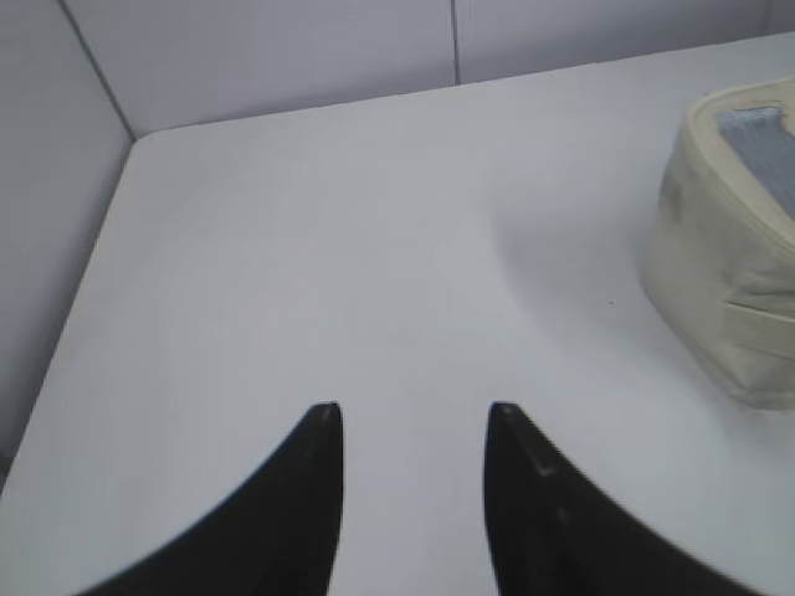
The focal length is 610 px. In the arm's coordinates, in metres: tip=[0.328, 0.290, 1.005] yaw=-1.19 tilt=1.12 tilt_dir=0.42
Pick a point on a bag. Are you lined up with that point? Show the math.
Bag: at (718, 272)
Going straight down, the gripper lands: below the image
Gap right in the image ≈ 0.168 m
Gap up in the image ≈ 0.190 m
Image right, in the arm's axes = (cos(yaw), sin(yaw)) = (cos(-1.19), sin(-1.19)) = (0.372, -0.928)
Image up, in the arm's axes = (-sin(yaw), cos(yaw)) = (0.928, 0.372)
Move = gap right * image right + gap up * image up = 0.168 * (0.372, -0.928) + 0.190 * (0.928, 0.372) = (0.239, -0.085) m
New position = tip + move = (0.328, 0.290) + (0.239, -0.085) = (0.567, 0.205) m
Distance to move = sqrt(0.239^2 + (-0.085)^2) = 0.254 m
Lined up (within 0.02 m)? 0.254 >= 0.02, so no
